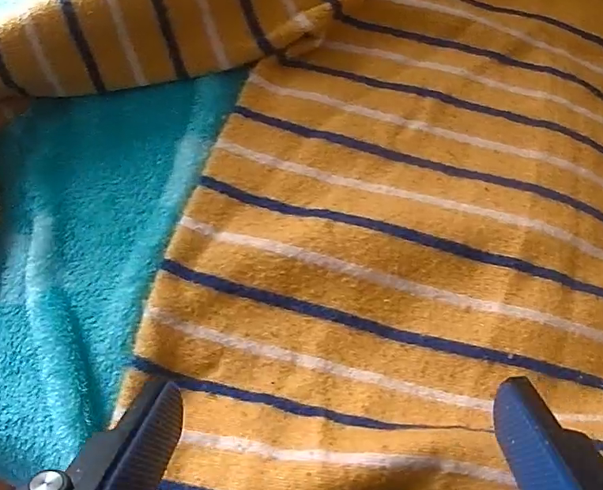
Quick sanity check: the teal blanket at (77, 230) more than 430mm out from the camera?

No.

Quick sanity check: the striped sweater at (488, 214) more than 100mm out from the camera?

Yes.

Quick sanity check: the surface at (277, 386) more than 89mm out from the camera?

Yes.

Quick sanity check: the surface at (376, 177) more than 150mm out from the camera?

Yes.

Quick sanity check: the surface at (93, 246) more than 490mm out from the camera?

No.

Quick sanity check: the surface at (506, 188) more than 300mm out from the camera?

No.

